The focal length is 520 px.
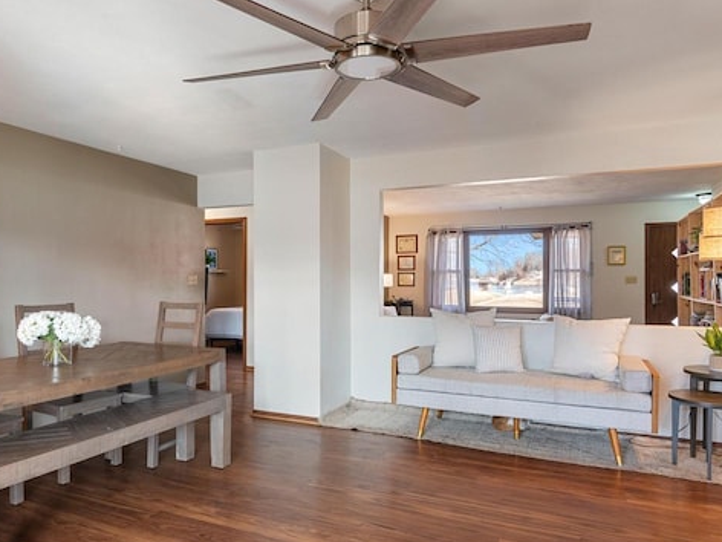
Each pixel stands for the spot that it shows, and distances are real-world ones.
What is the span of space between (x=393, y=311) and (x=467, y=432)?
1547mm

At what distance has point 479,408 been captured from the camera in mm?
3852

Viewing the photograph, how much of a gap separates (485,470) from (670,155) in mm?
2661

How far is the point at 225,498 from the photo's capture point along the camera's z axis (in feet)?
9.24

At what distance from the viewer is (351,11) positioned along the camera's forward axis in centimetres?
226

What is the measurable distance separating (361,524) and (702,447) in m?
2.78

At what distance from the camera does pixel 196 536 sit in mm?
2383

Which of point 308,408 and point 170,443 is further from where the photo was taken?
point 308,408

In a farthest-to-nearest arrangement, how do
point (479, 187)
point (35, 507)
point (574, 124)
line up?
1. point (479, 187)
2. point (574, 124)
3. point (35, 507)

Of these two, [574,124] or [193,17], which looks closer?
[193,17]

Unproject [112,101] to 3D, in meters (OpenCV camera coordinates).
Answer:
(-1.63, -1.10, 3.30)

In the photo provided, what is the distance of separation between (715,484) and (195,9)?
382 centimetres

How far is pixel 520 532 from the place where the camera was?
2.56 meters

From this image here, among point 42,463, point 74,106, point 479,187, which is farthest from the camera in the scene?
point 479,187

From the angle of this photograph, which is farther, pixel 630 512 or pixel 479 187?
pixel 479 187

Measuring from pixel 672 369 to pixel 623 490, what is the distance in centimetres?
139

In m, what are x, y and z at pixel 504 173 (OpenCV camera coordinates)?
(1.19, -0.82, 4.50)

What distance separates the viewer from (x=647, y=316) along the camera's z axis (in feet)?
25.5

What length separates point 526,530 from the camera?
2577 mm

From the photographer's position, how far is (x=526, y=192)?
21.7 ft

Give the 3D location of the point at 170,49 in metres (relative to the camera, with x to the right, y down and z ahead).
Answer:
(-0.97, -1.12, 2.58)

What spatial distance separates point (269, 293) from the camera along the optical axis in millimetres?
4600

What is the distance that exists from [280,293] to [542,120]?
2.48m
